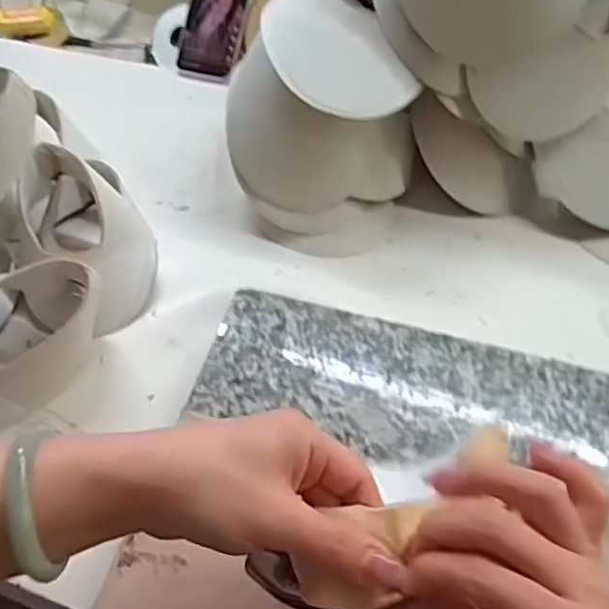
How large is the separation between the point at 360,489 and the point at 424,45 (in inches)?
15.50

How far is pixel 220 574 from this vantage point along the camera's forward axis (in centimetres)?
37.8

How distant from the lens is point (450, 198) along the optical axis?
0.63 m

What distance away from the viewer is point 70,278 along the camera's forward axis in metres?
0.50

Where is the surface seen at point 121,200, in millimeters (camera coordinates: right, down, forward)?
(-161, -91, 523)

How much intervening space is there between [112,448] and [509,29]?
462mm

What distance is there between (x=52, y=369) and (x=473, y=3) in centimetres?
44.6

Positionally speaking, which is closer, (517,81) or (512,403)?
(512,403)

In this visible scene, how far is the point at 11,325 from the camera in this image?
0.52 m

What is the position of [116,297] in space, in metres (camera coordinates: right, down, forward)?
(-0.162, -0.006, 0.514)

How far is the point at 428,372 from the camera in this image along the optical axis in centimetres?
48.0

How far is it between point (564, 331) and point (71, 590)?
1.423ft

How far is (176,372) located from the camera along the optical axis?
501 millimetres

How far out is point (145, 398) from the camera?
0.48 metres

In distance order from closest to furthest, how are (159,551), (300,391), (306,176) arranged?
(159,551), (300,391), (306,176)

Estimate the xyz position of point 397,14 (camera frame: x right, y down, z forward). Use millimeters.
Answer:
(77, -244, 522)

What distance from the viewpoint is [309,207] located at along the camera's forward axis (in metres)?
0.58

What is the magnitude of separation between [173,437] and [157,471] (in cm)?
2.1

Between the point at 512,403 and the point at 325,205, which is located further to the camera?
the point at 325,205

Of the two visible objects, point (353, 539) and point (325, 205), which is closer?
point (353, 539)

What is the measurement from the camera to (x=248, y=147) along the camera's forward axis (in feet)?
1.89

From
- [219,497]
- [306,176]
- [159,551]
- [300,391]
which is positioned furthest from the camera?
[306,176]

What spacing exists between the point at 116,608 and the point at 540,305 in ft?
1.36
